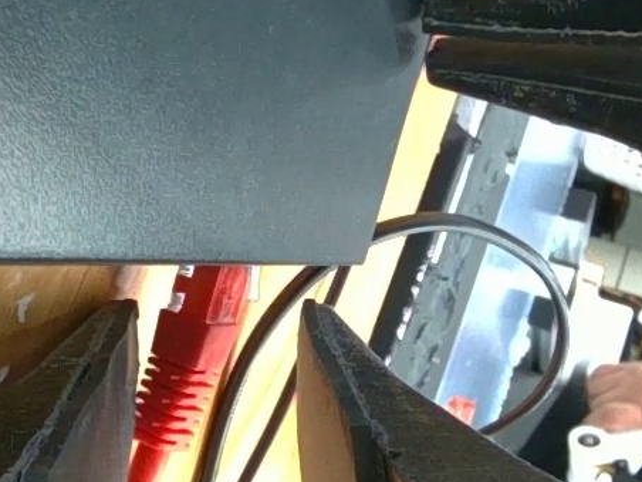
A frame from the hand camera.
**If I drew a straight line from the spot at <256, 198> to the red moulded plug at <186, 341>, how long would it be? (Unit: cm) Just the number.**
4

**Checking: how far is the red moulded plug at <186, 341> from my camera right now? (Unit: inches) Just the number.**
6

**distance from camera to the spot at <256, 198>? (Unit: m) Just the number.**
0.13

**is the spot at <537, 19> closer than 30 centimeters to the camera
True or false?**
True.

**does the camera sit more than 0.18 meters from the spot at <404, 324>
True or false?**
True.

